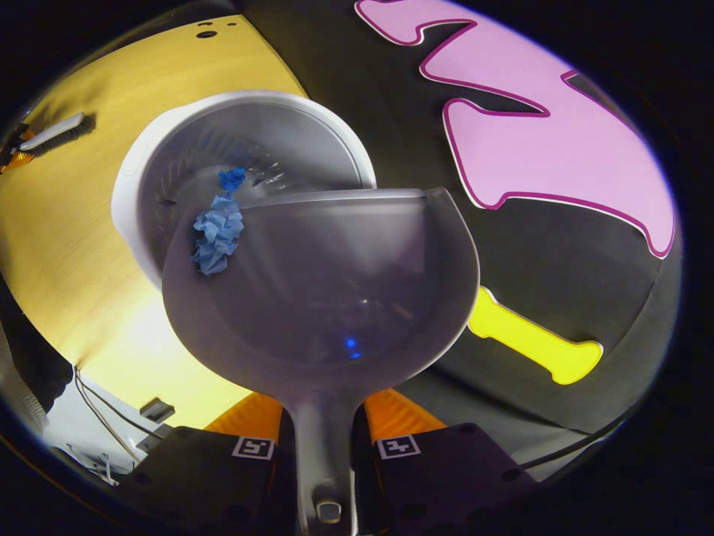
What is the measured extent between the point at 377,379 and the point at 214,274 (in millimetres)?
139

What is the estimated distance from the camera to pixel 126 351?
266mm

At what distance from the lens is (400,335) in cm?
16.0

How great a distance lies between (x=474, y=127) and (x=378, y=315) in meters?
0.247

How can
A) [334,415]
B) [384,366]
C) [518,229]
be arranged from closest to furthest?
[334,415]
[384,366]
[518,229]

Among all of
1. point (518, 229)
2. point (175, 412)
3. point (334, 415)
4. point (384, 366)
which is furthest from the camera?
point (175, 412)

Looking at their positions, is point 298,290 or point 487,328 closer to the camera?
point 298,290

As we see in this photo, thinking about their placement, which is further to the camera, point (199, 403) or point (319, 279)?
point (199, 403)

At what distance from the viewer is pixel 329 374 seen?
0.443 ft

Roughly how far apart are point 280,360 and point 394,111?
351 mm

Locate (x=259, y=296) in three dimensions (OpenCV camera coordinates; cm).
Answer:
(-7.0, 2.3, 16.3)

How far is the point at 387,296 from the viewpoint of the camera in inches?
6.91

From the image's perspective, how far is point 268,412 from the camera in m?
0.088

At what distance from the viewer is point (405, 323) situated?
0.541 ft

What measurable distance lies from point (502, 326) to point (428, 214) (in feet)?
0.990

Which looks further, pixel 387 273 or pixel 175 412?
pixel 175 412

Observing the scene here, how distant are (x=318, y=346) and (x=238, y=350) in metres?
0.054

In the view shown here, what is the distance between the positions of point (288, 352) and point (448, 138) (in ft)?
0.993

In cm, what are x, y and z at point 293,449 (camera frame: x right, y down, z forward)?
(-2.0, 7.8, 6.3)

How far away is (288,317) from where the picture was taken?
163 mm

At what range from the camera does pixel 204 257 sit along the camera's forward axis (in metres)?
0.148

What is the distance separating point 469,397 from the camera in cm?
54.2

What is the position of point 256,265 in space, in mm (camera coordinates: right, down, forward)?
(-74, -2, 167)
